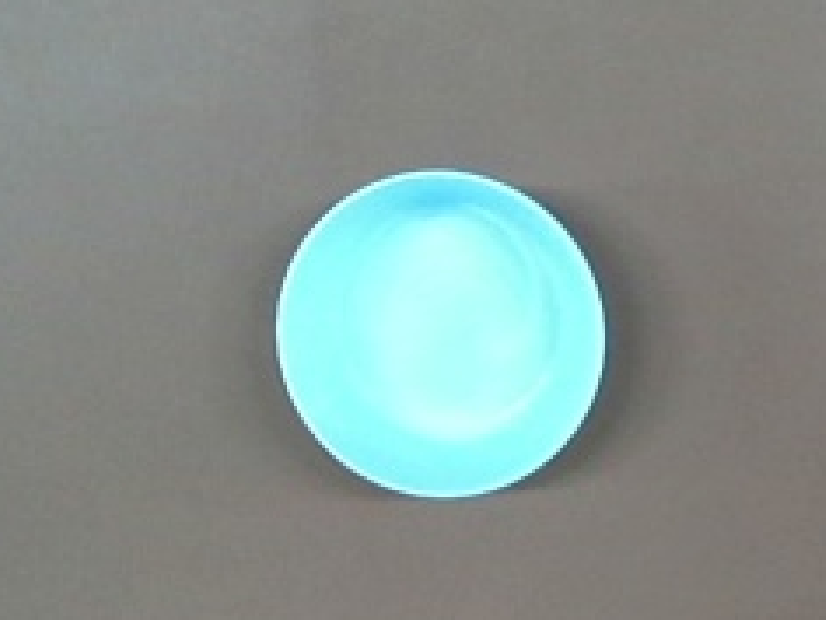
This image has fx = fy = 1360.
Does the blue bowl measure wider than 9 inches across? No
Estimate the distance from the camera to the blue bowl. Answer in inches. 21.1 inches
